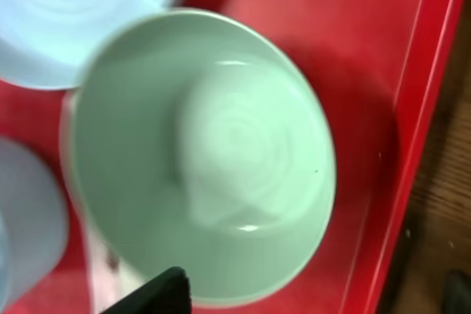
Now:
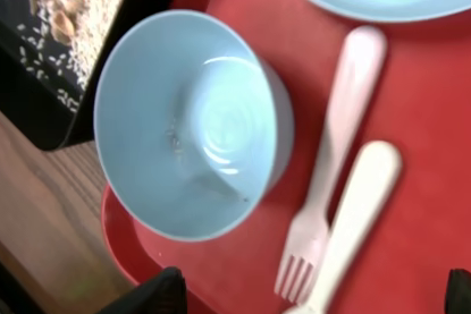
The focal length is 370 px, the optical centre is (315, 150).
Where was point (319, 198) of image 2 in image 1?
[100, 253]
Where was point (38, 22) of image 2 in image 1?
out of view
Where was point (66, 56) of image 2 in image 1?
out of view
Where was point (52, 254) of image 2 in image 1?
out of view
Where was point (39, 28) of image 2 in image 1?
out of view
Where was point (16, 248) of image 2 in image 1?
out of view
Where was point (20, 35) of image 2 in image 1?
out of view
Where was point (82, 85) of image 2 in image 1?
out of view
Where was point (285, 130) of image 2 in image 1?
[34, 204]
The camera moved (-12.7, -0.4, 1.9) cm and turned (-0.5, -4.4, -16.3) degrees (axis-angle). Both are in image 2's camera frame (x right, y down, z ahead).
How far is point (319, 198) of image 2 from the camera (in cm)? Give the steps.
Match in image 1: (100, 253)
Lens distortion: small
With the camera's turn undone = (100, 253) rotated by (0.5, 4.4, 16.3) degrees = (118, 188)
Disparity in x = 118 − 319 = -201 px
Pixels from centre = 118 − 315 = -197 px
Depth = (focal length × move right − pixels from centre × move ahead) / disparity = (370 × (-12.7) − (-197) × 1.9) / (-201) = (-4699 − (-374.3)) / (-201) = -4324.7 / (-201) = 21.5 cm
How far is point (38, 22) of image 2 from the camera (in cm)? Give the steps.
Match in image 1: out of view, so can't triangulate
Estimated depth ≈ 29.0 cm
